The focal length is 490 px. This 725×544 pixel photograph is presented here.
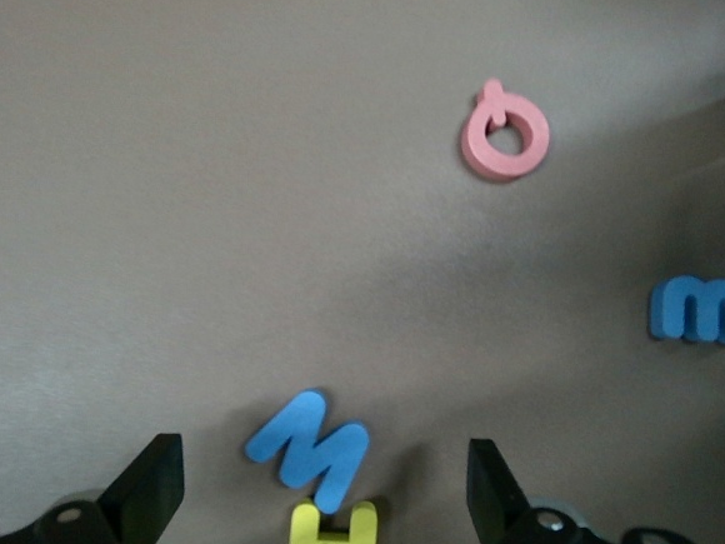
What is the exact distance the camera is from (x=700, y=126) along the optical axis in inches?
7.90

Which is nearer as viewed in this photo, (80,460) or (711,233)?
(80,460)

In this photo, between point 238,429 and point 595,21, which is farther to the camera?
point 595,21

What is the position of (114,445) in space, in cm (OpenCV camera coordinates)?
(-8.8, 6.2, 16.9)

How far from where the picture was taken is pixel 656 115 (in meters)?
0.200

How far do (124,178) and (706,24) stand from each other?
247mm

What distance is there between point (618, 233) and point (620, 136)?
0.040 metres

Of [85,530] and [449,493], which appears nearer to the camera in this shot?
[85,530]

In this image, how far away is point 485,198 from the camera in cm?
19.1

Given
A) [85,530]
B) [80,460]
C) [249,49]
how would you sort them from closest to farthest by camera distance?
1. [85,530]
2. [80,460]
3. [249,49]

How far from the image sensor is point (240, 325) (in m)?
0.178

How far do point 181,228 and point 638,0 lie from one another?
21.1 centimetres

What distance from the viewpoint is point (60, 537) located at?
0.313ft

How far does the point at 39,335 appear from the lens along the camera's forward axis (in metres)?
0.172

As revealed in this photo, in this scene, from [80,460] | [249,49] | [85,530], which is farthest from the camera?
[249,49]

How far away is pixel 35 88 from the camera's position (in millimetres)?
184

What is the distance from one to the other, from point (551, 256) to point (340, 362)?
0.091 meters

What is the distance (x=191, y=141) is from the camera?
0.185 meters

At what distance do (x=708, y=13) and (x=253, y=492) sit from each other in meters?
0.267

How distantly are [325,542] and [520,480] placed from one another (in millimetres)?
74

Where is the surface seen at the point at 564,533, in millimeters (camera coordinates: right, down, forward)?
(42, 55, 100)

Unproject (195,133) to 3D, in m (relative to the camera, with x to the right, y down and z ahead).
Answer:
(-0.064, -0.053, 0.186)

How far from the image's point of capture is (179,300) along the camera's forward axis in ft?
0.582
